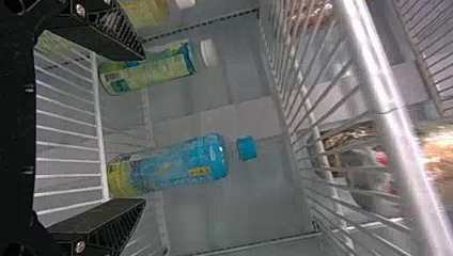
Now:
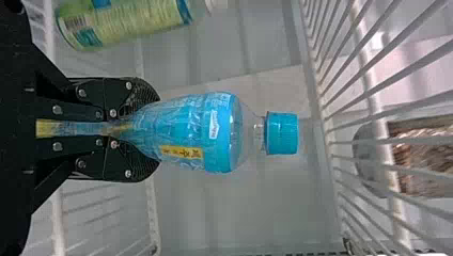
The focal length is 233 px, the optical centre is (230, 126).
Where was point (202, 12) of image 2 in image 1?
[202, 66]
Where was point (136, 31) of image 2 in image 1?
[156, 80]
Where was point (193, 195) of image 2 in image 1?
[195, 202]
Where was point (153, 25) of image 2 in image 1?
[169, 76]
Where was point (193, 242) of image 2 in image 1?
[197, 241]
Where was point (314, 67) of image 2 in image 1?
[280, 97]
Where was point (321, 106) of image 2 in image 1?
[287, 125]
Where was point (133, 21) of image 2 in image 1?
[154, 74]
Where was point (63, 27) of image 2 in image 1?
[103, 79]
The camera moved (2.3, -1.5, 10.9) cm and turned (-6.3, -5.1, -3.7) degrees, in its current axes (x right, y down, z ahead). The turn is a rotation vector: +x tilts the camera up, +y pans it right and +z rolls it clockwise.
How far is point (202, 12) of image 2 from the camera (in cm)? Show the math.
Match in image 1: (202, 66)
Lens distortion: small
Corrected for the turn = (202, 66) rotated by (6.3, 5.1, 3.7) degrees = (227, 37)
Parallax in x = 227 - 202 = 25 px
Pixels from centre = 227 - 230 = -3 px
Depth = (focal length * move right - pixels from centre * move ahead) / parallax = (233 * 2.3 - (-3) * 10.9) / 25 = (535.9 - (-32.7)) / 25 = 568.6 / 25 = 22.7 cm
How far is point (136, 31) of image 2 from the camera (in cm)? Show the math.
Match in image 1: (156, 80)
Lens distortion: small
Corrected for the turn = (156, 80) rotated by (6.3, 5.1, 3.7) degrees = (180, 50)
Parallax in x = 180 - 136 = 44 px
Pixels from centre = 180 - 230 = -50 px
Depth = (focal length * move right - pixels from centre * move ahead) / parallax = (233 * 2.3 - (-50) * 10.9) / 44 = (535.9 - (-545)) / 44 = 1080.9 / 44 = 24.6 cm
